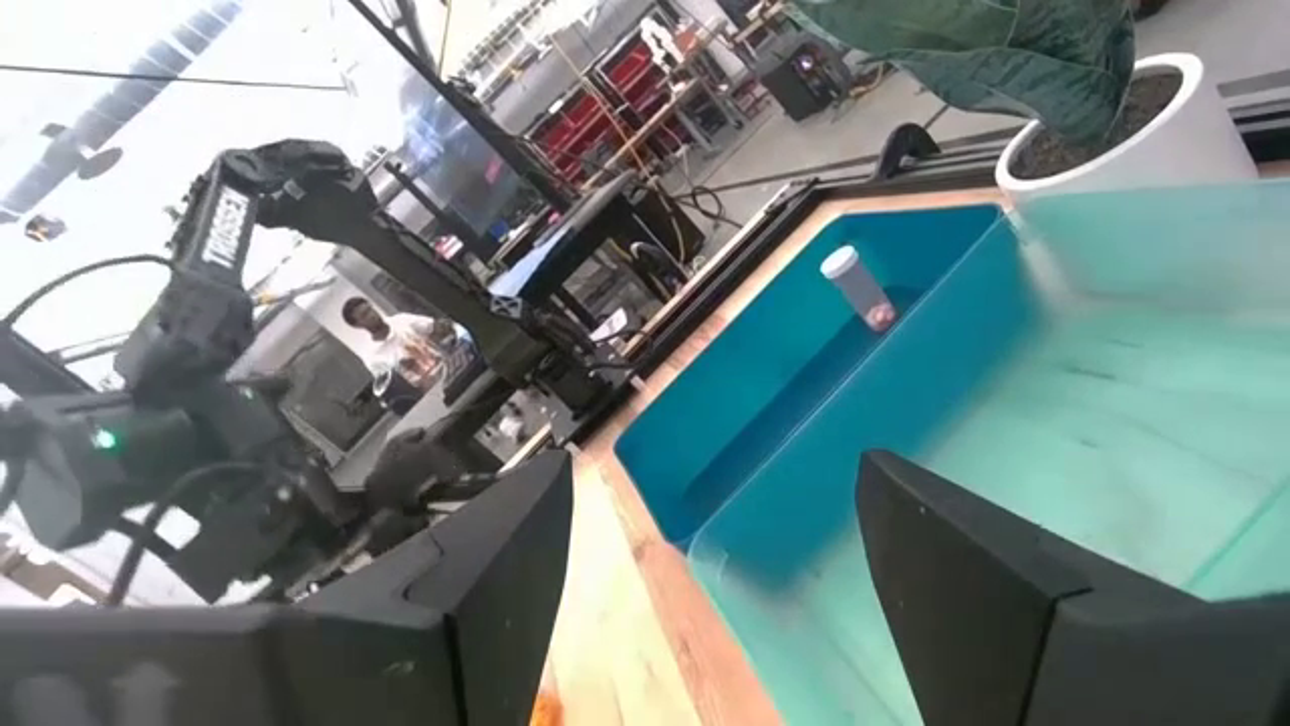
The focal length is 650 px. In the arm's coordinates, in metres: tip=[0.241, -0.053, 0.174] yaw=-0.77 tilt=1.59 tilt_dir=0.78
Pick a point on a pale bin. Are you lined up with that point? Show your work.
Pale bin: pixel (1129, 444)
Where the gripper would land if lowered vertically: below the picture
Gap right in the picture ≈ 0.096 m
Gap up in the picture ≈ 0.150 m
Picture right, in the arm's axes = (cos(yaw), sin(yaw)) = (cos(-0.77), sin(-0.77)) = (0.718, -0.696)
Picture up, in the arm's axes = (-sin(yaw), cos(yaw)) = (0.696, 0.718)
Move = gap right × picture right + gap up × picture up = 0.096 × (0.718, -0.696) + 0.150 × (0.696, 0.718) = (0.173, 0.041) m
Goal = tip + move = (0.241, -0.053) + (0.173, 0.041) = (0.414, -0.012) m
Length of the move = √(0.173² + 0.041²) = 0.178 m
Lined up (within 0.02 m)? 0.178 ≥ 0.02, so no
